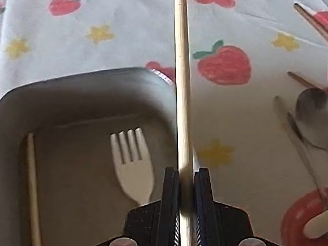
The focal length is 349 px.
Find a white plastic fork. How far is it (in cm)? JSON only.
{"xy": [135, 166], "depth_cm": 23.3}
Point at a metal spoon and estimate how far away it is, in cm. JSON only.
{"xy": [317, 114], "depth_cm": 27.0}
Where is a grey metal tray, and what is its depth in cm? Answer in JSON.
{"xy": [6, 114], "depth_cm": 21.0}
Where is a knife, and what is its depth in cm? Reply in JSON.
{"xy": [304, 147], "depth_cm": 26.5}
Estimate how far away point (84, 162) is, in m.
0.24
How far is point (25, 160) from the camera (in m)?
0.23
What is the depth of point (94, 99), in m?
0.24
